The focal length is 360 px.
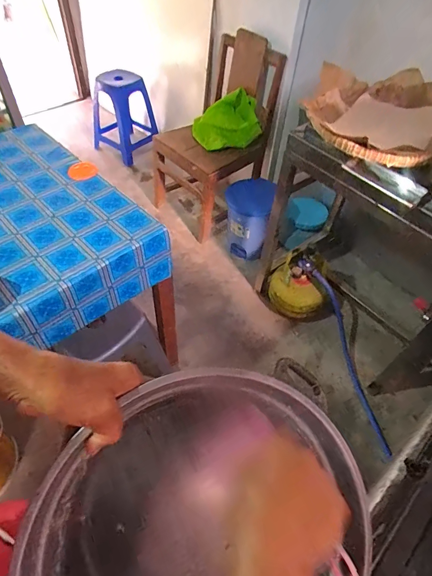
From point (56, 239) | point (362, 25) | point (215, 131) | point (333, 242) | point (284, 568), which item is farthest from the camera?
point (333, 242)

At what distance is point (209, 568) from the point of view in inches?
16.44

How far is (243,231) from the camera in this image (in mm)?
1670

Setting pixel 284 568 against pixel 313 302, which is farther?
pixel 313 302

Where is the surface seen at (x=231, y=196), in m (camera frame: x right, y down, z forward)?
(0.074, -0.451, 1.756)

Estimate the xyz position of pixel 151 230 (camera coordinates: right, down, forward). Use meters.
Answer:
(-0.158, -0.143, 0.876)

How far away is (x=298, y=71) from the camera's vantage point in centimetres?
151.8

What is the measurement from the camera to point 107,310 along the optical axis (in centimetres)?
87.4

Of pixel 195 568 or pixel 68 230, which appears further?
pixel 68 230

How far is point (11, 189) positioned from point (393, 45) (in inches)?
58.93

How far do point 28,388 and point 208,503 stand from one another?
0.314 m

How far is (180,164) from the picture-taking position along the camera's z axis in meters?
1.813

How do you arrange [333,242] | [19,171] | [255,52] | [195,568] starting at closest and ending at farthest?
[195,568]
[19,171]
[255,52]
[333,242]

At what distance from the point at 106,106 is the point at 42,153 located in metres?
1.390

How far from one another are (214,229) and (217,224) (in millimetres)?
32

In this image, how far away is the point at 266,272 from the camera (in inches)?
63.58

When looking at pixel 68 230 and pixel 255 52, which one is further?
pixel 255 52

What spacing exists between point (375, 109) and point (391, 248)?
0.887 m

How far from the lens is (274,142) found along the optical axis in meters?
1.770

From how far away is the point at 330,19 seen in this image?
1383 millimetres

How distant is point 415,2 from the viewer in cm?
130.6

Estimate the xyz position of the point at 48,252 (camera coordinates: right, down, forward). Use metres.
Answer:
(-0.385, -0.082, 0.815)

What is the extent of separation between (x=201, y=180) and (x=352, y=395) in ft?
3.814
